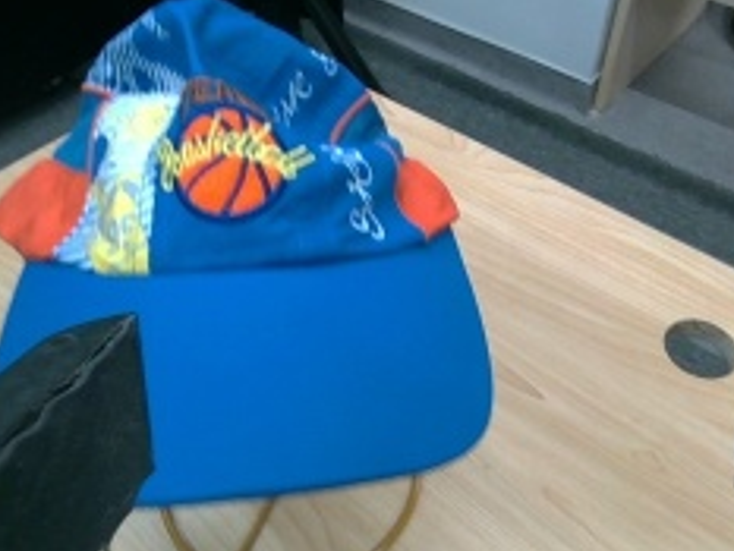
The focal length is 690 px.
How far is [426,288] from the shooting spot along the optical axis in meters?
0.216

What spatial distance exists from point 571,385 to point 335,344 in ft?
0.977

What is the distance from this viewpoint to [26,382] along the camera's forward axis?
7.4 centimetres

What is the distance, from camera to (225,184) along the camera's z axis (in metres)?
0.195

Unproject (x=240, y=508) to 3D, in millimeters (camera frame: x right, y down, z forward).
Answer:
(-73, 136, 397)

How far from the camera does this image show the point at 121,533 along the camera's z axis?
1.277 ft

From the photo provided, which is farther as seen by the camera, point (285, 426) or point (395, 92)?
point (395, 92)

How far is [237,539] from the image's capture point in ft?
1.259

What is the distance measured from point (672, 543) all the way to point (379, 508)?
0.543ft

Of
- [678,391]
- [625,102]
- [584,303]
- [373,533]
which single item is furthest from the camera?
[625,102]

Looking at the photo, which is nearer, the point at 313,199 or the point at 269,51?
the point at 313,199

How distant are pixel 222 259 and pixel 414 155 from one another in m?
0.428

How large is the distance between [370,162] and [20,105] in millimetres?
1708

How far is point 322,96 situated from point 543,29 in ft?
4.674

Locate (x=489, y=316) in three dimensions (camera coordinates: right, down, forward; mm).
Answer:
(87, 29, 482)

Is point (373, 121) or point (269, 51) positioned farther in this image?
point (373, 121)

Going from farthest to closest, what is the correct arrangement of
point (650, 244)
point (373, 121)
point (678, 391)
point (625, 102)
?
1. point (625, 102)
2. point (650, 244)
3. point (678, 391)
4. point (373, 121)

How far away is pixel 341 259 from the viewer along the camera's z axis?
0.674 feet

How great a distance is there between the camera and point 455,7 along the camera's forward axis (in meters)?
1.692

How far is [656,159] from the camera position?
1479 millimetres

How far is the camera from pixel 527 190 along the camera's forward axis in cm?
56.9

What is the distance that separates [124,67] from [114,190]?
76mm

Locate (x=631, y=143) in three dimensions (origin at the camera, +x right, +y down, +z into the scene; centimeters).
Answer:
(58.9, -29.4, 151.4)
